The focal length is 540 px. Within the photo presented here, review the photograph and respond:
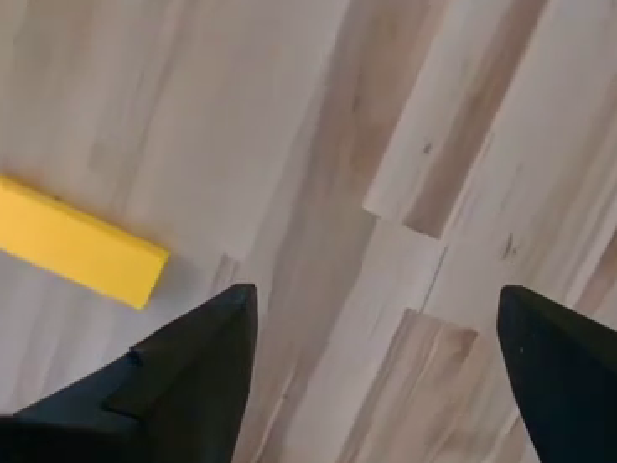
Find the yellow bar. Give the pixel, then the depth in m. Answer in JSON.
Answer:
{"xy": [64, 239], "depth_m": 0.259}

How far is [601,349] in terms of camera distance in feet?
0.250

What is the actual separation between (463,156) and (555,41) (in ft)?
0.232

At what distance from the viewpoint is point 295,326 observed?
0.286 m

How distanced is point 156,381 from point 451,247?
231 millimetres

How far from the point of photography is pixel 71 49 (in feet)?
0.819

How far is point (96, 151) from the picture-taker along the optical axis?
0.261 metres

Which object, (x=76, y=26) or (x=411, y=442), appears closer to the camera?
(x=76, y=26)

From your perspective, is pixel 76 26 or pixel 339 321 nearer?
pixel 76 26

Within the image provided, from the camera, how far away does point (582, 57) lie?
25.6cm

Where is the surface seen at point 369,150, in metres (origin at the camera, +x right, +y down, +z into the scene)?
(0.030, -0.040, 0.265)

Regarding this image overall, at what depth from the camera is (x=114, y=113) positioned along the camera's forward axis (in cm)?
25.7

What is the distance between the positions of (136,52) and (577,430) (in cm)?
23.7

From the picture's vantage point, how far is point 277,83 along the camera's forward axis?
0.256 meters

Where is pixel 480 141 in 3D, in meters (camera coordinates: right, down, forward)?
(0.086, -0.045, 0.265)

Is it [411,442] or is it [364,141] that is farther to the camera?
[411,442]

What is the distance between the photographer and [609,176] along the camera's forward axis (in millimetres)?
271

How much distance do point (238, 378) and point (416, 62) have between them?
0.204 m
